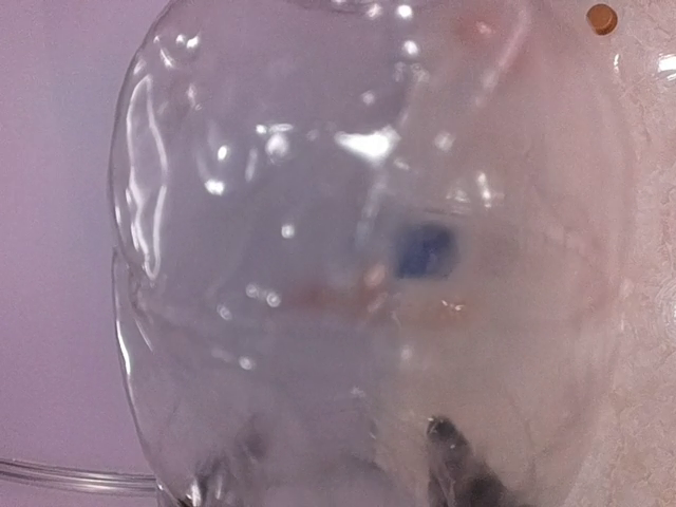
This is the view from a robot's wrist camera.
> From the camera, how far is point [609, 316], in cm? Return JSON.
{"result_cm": 30.2}
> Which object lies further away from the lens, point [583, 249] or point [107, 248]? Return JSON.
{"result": "point [107, 248]"}
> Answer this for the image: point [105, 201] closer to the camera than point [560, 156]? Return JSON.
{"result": false}
